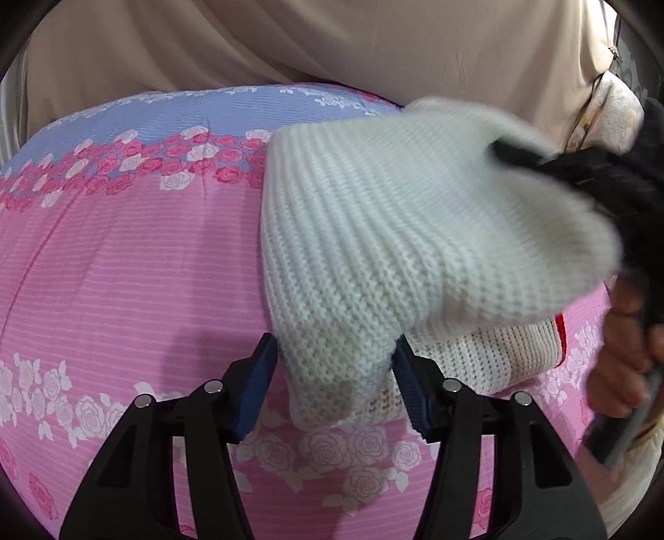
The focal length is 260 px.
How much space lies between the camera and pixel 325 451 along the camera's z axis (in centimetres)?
11.9

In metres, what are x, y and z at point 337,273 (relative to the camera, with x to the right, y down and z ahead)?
(0.003, 0.001, 0.117)

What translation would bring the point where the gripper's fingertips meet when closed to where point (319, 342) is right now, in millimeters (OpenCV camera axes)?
(-5, -3, -20)

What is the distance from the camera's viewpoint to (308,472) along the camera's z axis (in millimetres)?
109

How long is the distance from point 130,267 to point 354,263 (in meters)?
0.17

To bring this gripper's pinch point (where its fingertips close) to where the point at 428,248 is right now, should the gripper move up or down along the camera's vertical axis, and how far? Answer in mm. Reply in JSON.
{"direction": "up", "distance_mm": 45}

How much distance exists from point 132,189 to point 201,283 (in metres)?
0.14

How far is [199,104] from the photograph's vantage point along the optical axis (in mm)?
288

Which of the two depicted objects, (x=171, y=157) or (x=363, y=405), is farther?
(x=171, y=157)

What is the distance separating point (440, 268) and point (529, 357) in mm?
123

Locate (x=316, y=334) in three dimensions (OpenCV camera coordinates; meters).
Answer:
(-0.006, 0.028, 0.112)

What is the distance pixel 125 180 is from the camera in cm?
19.4

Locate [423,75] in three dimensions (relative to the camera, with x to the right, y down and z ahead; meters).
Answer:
(0.180, -0.383, 0.366)

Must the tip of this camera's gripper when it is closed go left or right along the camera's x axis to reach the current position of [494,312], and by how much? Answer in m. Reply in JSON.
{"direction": "right", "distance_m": 0.075}

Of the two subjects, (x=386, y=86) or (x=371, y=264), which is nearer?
(x=371, y=264)

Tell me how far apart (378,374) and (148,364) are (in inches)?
5.40

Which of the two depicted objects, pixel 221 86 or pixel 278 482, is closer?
pixel 278 482

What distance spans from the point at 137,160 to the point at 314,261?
266 millimetres

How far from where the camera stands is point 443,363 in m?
0.13

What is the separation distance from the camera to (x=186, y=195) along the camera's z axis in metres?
0.20

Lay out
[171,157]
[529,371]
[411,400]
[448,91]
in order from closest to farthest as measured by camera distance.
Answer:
[411,400] < [529,371] < [171,157] < [448,91]

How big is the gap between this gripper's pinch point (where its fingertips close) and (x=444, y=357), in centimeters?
7.0

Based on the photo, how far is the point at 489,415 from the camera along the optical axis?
0.204 feet

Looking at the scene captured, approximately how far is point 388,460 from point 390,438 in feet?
0.05

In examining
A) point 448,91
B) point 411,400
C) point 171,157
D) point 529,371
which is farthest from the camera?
point 448,91

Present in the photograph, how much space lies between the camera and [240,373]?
0.273ft

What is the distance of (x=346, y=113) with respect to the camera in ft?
1.17
